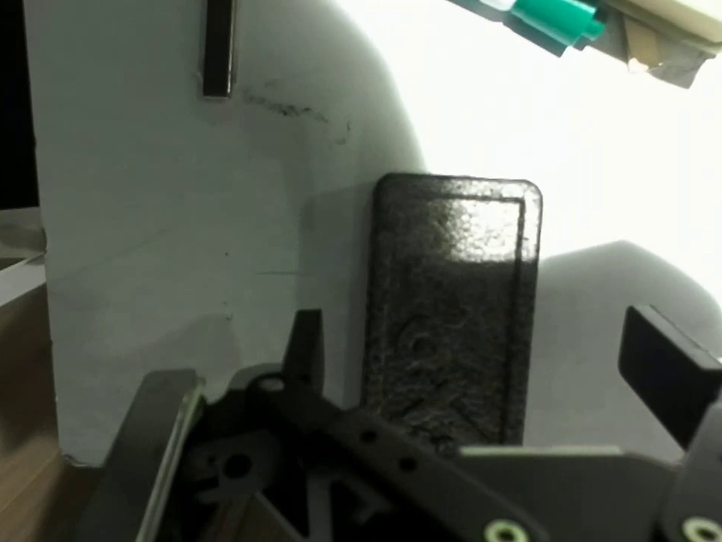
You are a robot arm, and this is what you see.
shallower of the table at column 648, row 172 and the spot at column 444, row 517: spot at column 444, row 517
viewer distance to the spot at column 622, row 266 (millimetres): 186
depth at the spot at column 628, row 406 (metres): 0.181
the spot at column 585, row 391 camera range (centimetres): 18.4
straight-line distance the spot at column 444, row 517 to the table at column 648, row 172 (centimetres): 15.6
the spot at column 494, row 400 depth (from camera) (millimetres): 169
